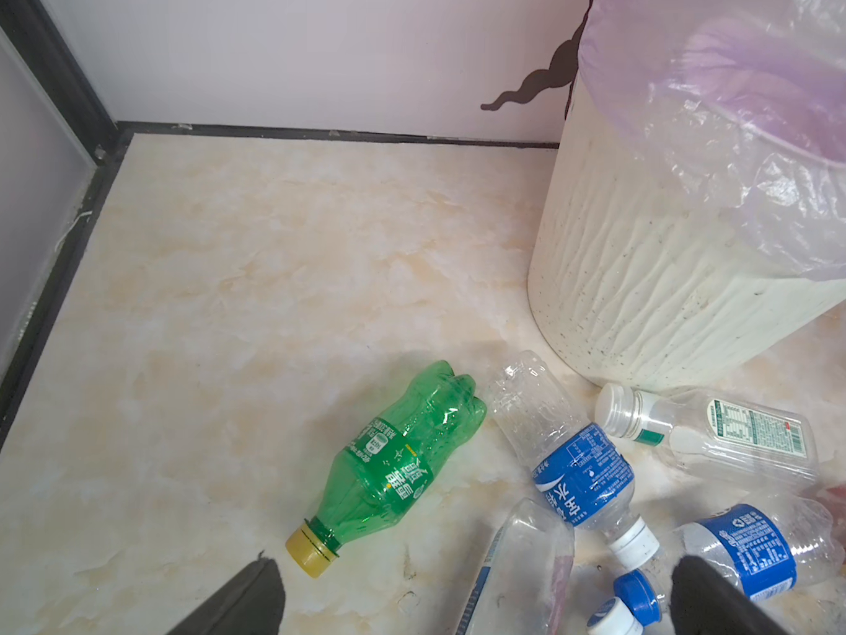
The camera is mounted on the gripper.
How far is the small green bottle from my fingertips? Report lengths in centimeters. 18.9
